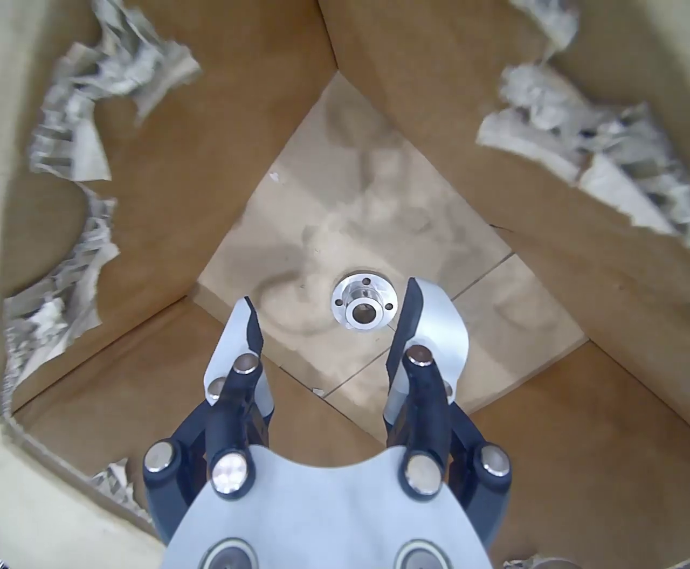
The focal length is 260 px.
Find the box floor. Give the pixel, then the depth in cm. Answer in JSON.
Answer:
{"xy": [345, 227], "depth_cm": 20.8}

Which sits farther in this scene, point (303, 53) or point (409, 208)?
point (409, 208)

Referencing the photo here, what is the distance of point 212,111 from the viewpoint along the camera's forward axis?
0.314ft

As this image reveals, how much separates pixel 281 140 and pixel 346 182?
5.3 centimetres

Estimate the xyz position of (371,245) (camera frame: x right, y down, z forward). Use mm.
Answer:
(23, -27, 211)

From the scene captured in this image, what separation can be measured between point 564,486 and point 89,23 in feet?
0.988

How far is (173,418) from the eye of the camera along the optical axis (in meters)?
0.170

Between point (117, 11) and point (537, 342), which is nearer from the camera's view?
point (117, 11)

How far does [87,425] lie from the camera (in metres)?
0.136

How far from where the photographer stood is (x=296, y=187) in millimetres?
201

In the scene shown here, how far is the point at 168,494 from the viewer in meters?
0.060

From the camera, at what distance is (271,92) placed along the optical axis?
0.120 metres

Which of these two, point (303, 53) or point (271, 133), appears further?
point (271, 133)

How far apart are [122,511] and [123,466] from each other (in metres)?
0.022

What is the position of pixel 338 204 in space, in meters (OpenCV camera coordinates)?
(-0.003, -0.057, 0.202)

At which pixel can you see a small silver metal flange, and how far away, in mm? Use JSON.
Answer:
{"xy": [364, 308], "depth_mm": 219}

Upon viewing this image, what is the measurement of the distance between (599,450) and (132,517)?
0.284 meters

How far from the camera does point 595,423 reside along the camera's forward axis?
0.571 ft

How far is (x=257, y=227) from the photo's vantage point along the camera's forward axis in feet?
0.715
